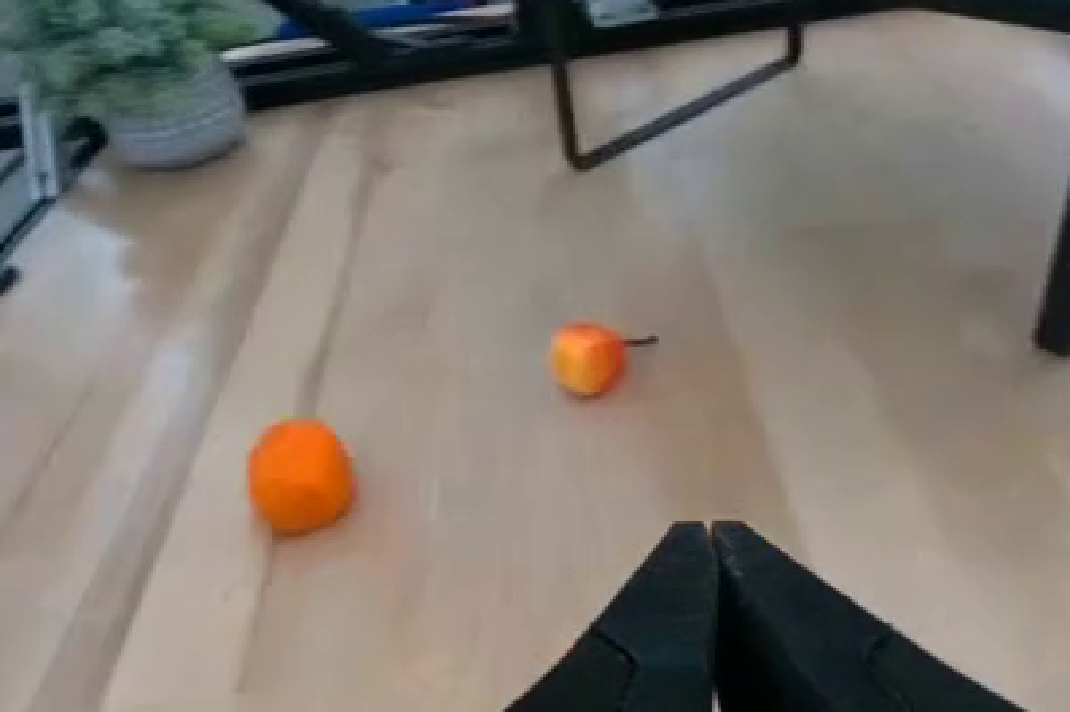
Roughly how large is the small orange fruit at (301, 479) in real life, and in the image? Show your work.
Real size ≈ 4.2 cm
Endpoints: (301, 420), (301, 533)
Size in the image = 533 − 420 = 113 px
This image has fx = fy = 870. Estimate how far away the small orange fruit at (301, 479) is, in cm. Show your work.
Depth = focal length × real size / size in the image = 870 × 4.2 / 113 = 32.3 cm
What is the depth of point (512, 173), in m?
0.543
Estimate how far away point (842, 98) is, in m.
0.570
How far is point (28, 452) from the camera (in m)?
0.384
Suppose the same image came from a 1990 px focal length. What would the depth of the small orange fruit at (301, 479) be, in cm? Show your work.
Depth = focal length × real size / size in the image = 1990 × 4.2 / 113 = 74.0 cm
